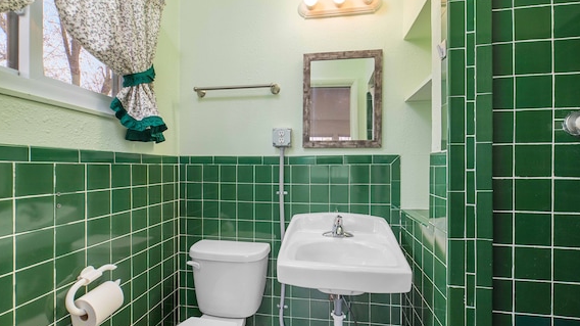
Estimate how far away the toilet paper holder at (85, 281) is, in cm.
94.9
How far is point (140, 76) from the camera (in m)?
1.202
